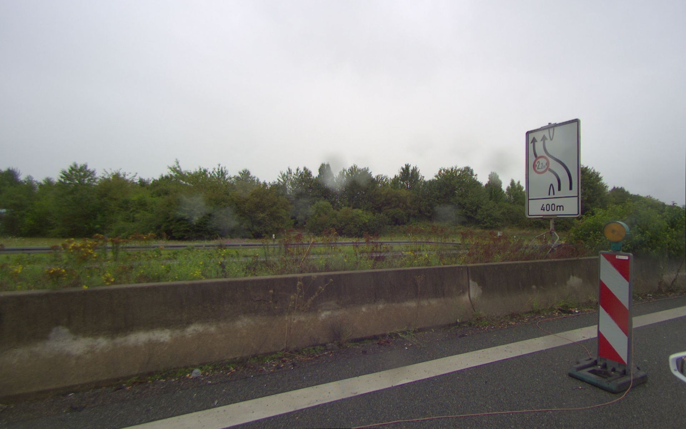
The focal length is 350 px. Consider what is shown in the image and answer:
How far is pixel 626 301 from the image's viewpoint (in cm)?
658

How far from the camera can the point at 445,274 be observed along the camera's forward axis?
17.0 feet

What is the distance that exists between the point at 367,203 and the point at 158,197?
36.4m

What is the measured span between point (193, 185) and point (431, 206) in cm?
4091

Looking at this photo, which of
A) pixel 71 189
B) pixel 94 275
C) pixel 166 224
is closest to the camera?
pixel 94 275

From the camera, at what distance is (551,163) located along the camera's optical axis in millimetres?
7956

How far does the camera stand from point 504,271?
5757 mm

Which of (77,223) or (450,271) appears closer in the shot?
(450,271)

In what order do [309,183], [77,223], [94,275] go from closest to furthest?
[94,275]
[77,223]
[309,183]

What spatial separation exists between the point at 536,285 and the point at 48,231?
147 feet

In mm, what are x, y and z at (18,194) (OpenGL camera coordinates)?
(-34461, 2270, -37048)

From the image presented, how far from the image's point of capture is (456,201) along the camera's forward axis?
6268 cm

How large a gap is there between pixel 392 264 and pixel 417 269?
37cm

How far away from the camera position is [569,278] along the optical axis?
3.67 m

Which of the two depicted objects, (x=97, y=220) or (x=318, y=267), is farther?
(x=97, y=220)

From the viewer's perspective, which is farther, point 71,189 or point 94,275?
point 71,189

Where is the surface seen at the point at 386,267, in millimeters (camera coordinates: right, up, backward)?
(549, -655, -4723)

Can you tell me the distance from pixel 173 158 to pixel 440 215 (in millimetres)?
44622

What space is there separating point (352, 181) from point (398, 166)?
1527cm

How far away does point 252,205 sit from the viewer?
1376 inches

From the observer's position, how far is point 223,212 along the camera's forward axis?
110 ft

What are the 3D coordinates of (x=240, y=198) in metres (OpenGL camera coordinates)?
(-10.47, 1.81, -35.02)

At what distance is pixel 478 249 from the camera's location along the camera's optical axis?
6.35 m
